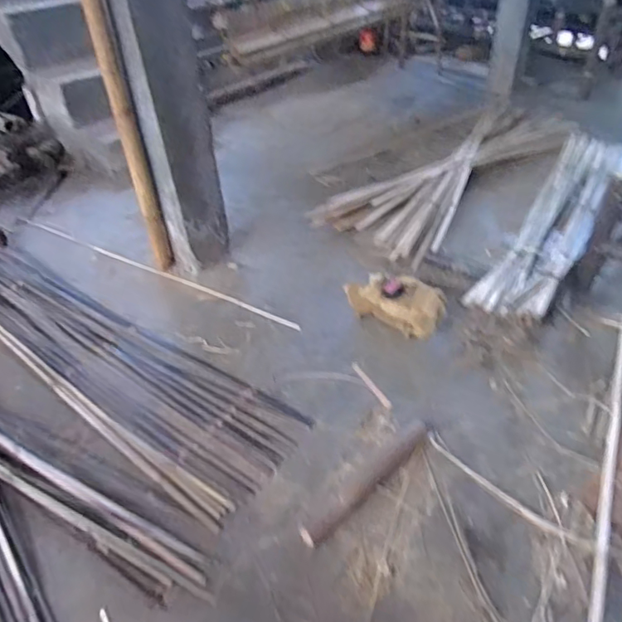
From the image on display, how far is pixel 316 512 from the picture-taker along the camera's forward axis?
1341mm

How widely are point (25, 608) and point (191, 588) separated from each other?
37.1 centimetres

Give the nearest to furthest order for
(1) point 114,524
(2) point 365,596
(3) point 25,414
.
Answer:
(2) point 365,596 → (1) point 114,524 → (3) point 25,414

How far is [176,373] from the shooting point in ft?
5.81

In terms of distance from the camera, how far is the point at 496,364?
5.480 feet

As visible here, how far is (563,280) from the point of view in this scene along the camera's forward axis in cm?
186.0

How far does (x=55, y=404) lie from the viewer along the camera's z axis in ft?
5.44

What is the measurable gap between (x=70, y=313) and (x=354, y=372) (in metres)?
1.11

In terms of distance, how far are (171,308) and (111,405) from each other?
1.461ft

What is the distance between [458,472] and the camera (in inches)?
55.42

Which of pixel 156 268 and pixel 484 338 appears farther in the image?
pixel 156 268

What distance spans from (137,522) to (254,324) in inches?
29.76

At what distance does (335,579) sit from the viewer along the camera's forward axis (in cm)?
123.9

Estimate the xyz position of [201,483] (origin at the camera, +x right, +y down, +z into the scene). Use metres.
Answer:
(-0.303, 0.480, 1.441)

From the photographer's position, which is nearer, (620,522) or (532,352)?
(620,522)

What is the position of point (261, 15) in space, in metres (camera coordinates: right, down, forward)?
(-0.234, -1.426, 2.427)

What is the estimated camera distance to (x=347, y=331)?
1873 millimetres

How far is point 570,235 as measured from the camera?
208.1 cm

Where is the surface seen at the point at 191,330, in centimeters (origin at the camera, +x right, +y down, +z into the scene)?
(-43.9, 7.2, 190.2)

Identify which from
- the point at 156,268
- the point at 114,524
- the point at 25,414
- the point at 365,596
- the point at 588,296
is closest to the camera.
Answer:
the point at 365,596

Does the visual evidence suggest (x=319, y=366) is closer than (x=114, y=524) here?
No

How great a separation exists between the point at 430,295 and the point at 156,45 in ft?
3.83

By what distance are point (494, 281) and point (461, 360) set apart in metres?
0.34
